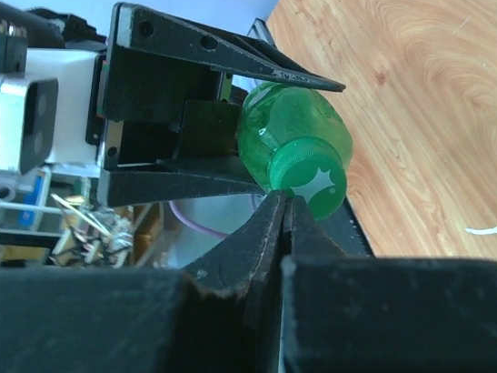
the green bottle along-axis offset from the jaw tips ... 3.7 cm
jaw tip to the green cap distance ... 1.3 cm
the green bottle left-right offset from the fingertips ... right by 0.2 cm
